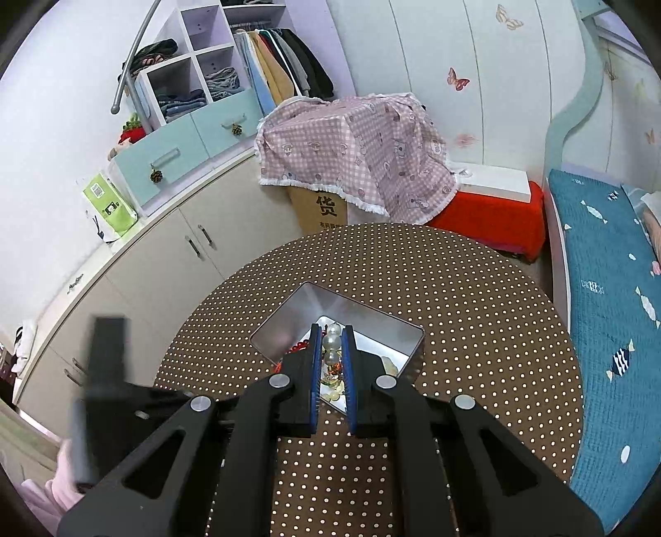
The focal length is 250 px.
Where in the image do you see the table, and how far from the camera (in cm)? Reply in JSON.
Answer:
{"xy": [475, 298], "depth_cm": 27.7}

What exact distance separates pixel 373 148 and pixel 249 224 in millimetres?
629

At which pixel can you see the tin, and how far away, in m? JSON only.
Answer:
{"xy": [289, 326], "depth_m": 0.282}

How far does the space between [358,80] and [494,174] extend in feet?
3.126

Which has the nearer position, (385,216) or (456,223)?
(385,216)

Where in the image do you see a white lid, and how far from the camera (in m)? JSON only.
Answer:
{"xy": [494, 180], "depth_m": 1.028}

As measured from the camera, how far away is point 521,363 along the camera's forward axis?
197 millimetres

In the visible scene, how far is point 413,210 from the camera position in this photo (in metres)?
1.218

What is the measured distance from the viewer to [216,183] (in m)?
0.925

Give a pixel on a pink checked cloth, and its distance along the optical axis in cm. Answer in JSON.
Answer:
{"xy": [355, 153], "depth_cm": 80.8}

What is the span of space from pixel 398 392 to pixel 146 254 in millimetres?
978

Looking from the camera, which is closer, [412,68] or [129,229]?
[129,229]

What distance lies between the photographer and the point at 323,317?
31.9 centimetres

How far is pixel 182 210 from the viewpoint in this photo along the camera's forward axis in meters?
0.840

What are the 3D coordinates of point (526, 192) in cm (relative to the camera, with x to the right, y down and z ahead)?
(91.5, -35.3, 88.6)

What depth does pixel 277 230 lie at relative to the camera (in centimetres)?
124.5

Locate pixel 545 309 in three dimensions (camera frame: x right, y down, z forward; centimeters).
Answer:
(26.3, 5.0, 22.6)

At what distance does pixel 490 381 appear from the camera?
199mm

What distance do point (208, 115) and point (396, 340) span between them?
115.1 cm

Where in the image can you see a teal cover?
(612, 310)

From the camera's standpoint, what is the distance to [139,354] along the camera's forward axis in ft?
2.477

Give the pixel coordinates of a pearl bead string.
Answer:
(333, 341)

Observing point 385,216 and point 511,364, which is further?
point 385,216
